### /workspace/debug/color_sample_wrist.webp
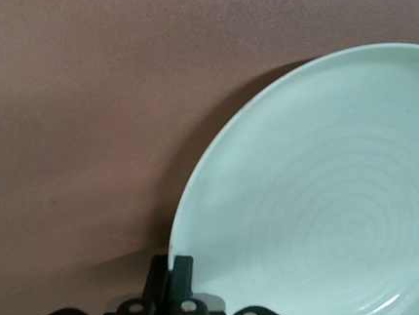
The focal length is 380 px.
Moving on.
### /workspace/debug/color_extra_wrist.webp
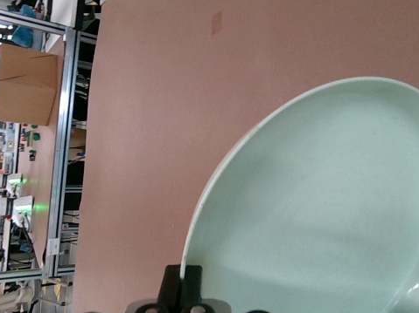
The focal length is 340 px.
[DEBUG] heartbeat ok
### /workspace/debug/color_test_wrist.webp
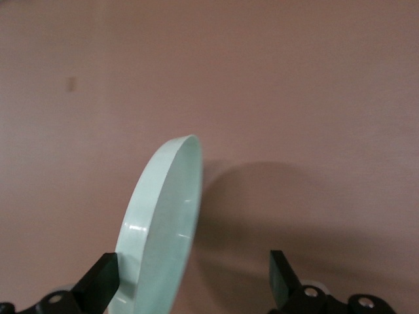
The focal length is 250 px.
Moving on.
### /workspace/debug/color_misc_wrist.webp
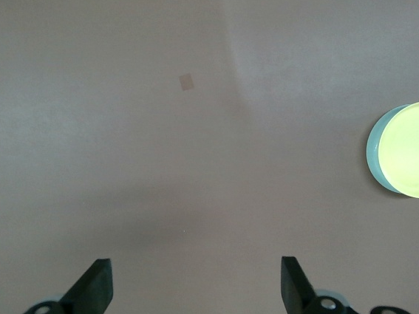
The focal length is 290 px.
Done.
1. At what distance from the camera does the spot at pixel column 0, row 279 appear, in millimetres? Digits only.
634
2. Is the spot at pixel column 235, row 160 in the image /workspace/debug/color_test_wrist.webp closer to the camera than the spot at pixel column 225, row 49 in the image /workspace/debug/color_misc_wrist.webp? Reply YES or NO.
YES
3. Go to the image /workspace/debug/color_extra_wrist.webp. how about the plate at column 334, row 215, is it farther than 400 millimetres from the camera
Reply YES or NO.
NO
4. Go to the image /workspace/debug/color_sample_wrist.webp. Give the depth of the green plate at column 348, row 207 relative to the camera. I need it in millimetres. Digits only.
174
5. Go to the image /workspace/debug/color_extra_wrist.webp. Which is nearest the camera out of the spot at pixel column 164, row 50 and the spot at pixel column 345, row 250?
spot at pixel column 345, row 250
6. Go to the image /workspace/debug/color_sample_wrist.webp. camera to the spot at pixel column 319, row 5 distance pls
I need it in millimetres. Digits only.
150
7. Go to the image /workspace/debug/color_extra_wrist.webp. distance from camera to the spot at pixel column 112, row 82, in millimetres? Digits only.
836
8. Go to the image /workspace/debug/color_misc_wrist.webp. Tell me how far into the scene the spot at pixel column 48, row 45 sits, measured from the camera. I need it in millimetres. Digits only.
568
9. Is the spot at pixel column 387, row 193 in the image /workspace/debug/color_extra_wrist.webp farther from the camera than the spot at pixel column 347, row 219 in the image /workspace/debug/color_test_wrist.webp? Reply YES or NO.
NO
